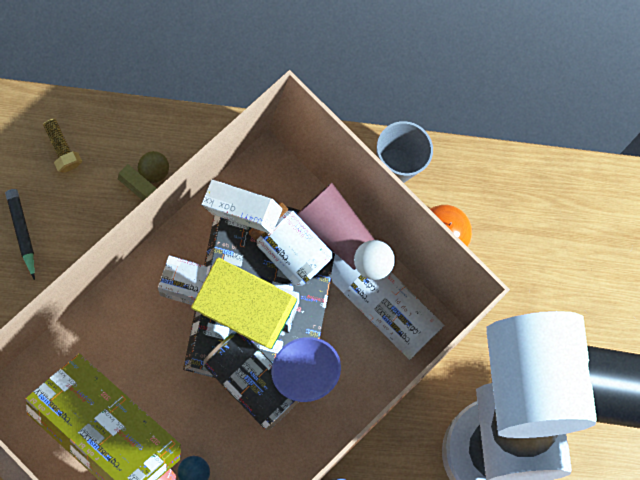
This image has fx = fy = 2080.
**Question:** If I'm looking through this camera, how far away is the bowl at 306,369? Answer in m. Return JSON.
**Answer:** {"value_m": 2.63}

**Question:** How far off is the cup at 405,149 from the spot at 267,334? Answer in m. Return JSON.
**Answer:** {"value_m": 0.43}

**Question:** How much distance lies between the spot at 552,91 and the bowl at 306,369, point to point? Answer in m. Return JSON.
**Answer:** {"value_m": 0.97}

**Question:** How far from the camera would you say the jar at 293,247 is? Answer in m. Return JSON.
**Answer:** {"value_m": 2.67}

